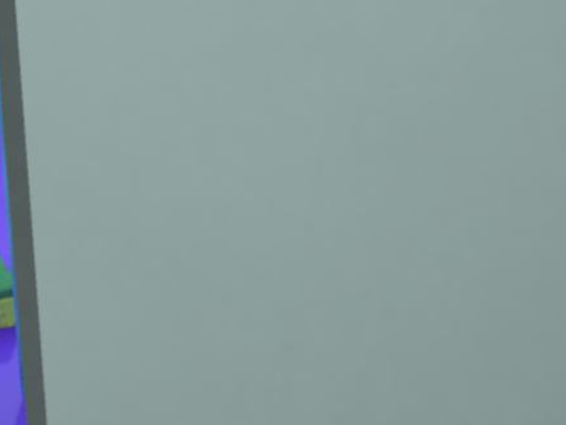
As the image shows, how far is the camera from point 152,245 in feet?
1.855

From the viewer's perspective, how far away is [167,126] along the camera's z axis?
55.3cm

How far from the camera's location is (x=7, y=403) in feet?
3.132

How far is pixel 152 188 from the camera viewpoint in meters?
0.558
